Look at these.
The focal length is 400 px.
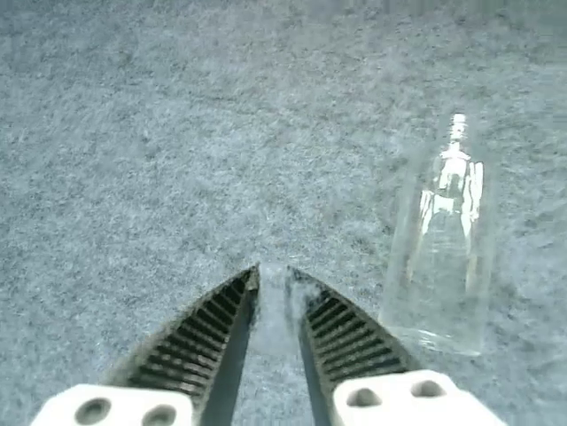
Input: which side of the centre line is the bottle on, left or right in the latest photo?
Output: right
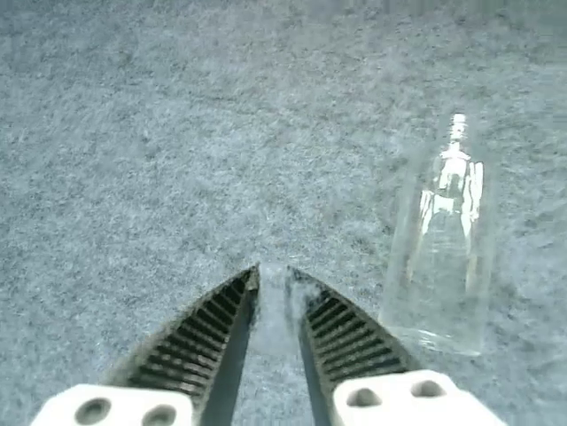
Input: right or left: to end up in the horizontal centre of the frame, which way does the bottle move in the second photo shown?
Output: left
